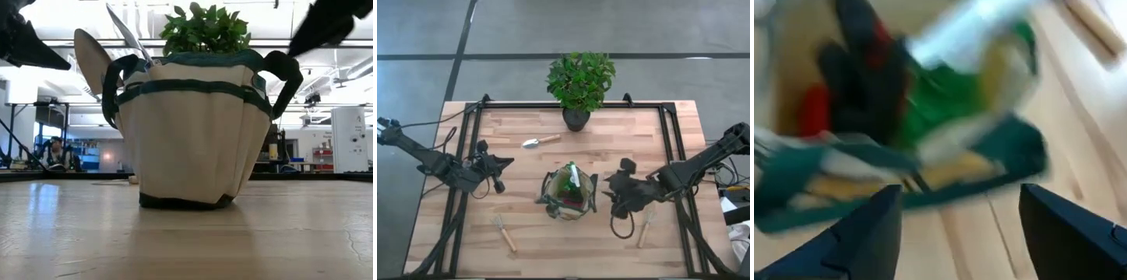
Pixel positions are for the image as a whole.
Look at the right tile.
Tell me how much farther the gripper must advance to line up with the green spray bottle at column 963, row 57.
9.5 cm.
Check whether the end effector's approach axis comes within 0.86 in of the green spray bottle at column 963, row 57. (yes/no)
No.
